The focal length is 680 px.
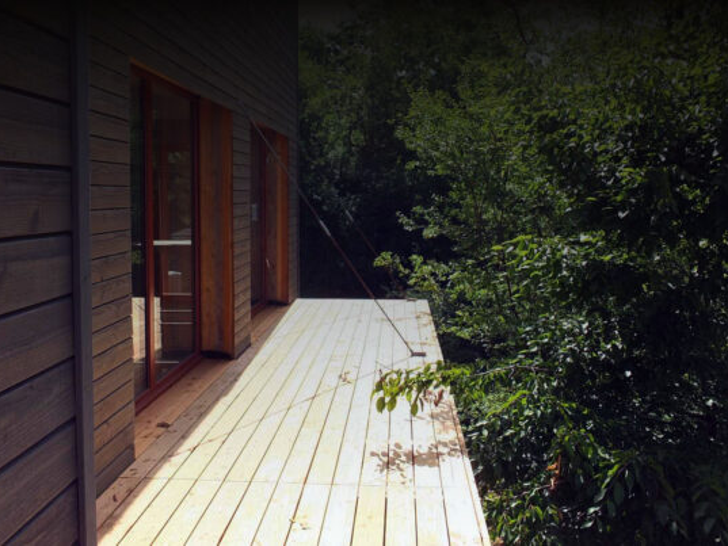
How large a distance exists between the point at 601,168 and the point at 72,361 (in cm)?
342

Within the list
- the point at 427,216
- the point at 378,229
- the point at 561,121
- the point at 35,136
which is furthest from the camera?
the point at 378,229

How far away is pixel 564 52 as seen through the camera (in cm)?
864

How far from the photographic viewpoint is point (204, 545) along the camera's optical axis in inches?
85.5

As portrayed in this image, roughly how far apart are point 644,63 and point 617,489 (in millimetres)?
2404

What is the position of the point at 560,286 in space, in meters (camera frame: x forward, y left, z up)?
(4.00, -1.17, -0.08)

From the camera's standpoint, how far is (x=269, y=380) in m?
4.15

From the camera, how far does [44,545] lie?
121 cm

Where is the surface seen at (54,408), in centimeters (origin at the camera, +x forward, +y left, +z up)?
(123, 56, -24)

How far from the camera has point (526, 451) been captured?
458 cm

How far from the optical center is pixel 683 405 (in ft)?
14.8

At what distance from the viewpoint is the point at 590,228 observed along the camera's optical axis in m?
4.02

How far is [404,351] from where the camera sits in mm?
4877

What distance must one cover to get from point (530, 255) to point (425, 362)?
1.11 m

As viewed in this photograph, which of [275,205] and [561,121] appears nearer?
[561,121]

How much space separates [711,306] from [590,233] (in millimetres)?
868

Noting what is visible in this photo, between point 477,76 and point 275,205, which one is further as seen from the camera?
point 477,76

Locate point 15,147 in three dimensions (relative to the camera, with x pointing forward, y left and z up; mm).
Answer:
(1111, 566, 205)

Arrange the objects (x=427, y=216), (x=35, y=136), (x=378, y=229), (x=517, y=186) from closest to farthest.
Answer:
(x=35, y=136), (x=517, y=186), (x=427, y=216), (x=378, y=229)

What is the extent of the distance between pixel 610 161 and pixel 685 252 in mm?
687

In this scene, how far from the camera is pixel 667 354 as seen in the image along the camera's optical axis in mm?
3967

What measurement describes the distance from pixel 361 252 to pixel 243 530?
33.2 feet

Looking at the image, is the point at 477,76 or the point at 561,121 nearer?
the point at 561,121
